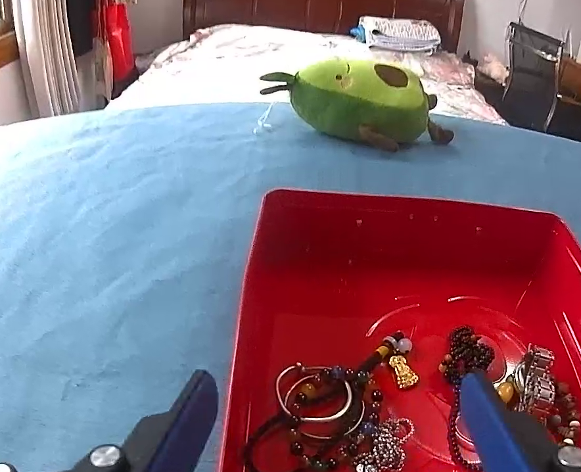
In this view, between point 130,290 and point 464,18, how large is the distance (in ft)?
9.39

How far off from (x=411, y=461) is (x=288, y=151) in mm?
379

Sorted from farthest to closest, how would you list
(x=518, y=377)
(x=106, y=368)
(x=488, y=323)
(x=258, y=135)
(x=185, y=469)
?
(x=258, y=135)
(x=488, y=323)
(x=106, y=368)
(x=518, y=377)
(x=185, y=469)

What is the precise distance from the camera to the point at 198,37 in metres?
2.18

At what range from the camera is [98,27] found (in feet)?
6.08

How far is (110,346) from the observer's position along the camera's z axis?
0.27 meters

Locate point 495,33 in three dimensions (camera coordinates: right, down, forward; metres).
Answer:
(1.392, -1.484, 2.346)

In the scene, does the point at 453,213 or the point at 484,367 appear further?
the point at 453,213

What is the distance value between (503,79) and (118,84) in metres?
2.31

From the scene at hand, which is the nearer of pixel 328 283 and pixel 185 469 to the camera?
pixel 185 469

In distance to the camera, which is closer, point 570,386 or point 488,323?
point 570,386

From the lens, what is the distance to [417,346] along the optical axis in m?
0.27

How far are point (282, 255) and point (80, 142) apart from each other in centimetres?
41.1

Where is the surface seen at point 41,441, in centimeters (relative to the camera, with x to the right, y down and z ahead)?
(-16.9, 12.7, 20.4)

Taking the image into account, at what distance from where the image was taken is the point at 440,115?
0.62 metres

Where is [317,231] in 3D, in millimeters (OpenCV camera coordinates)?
(21, -4, 322)

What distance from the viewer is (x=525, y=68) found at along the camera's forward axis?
1940 millimetres

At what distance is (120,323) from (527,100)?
241.2 centimetres

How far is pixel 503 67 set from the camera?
7.195 feet

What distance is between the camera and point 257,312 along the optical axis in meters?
0.27

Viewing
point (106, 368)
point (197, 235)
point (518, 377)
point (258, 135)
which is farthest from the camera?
point (258, 135)

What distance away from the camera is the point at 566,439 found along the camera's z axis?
19.5 centimetres

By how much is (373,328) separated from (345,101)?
30.3cm
